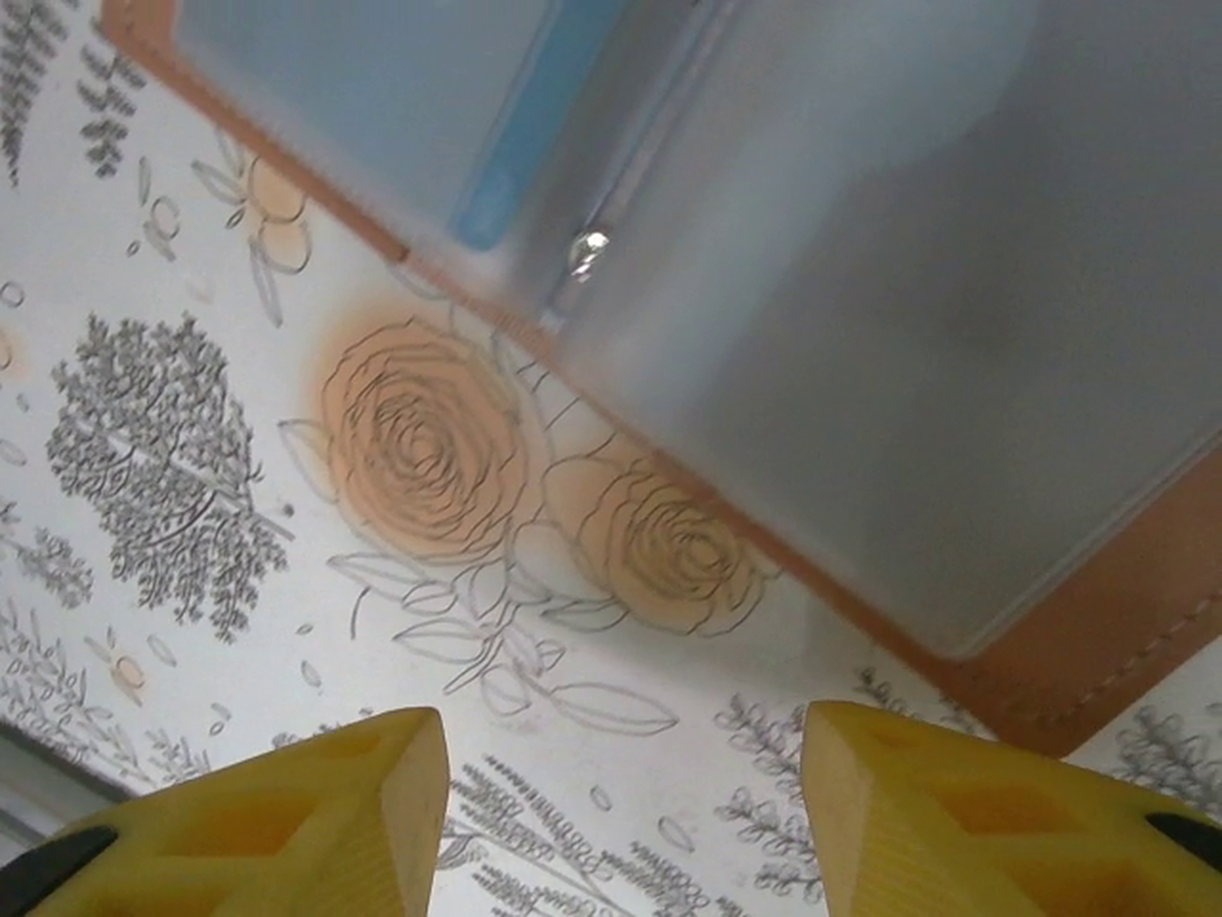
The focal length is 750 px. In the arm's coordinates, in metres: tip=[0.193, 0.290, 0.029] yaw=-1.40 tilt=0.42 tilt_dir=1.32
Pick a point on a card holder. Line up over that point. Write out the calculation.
Card holder: pixel (881, 262)
Spot straight below the gripper: (671, 670)
Offset right in the image ≈ 0.025 m
Offset up in the image ≈ 0.058 m
Image right, in the arm's axes = (cos(yaw), sin(yaw)) = (cos(-1.40), sin(-1.40)) = (0.170, -0.985)
Image up, in the arm's axes = (-sin(yaw), cos(yaw)) = (0.985, 0.170)
Move = offset right × image right + offset up × image up = 0.025 × (0.170, -0.985) + 0.058 × (0.985, 0.170) = (0.061, -0.015) m
Goal = tip + move = (0.193, 0.290) + (0.061, -0.015) = (0.254, 0.275) m
Length of the move = √(0.061² + (-0.015)²) = 0.063 m
Lined up already (within 0.02 m)? 0.063 ≥ 0.02, so no
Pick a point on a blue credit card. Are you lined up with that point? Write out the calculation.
Blue credit card: pixel (430, 104)
Spot straight below the gripper: (671, 670)
Offset right in the image ≈ -0.032 m
Offset up in the image ≈ 0.078 m
Image right, in the arm's axes = (cos(yaw), sin(yaw)) = (cos(-1.40), sin(-1.40)) = (0.170, -0.985)
Image up, in the arm's axes = (-sin(yaw), cos(yaw)) = (0.985, 0.170)
Move = offset right × image right + offset up × image up = -0.032 × (0.170, -0.985) + 0.078 × (0.985, 0.170) = (0.071, 0.045) m
Goal = tip + move = (0.193, 0.290) + (0.071, 0.045) = (0.264, 0.335) m
Length of the move = √(0.071² + 0.045²) = 0.084 m
Lined up (within 0.02 m)? 0.084 ≥ 0.02, so no
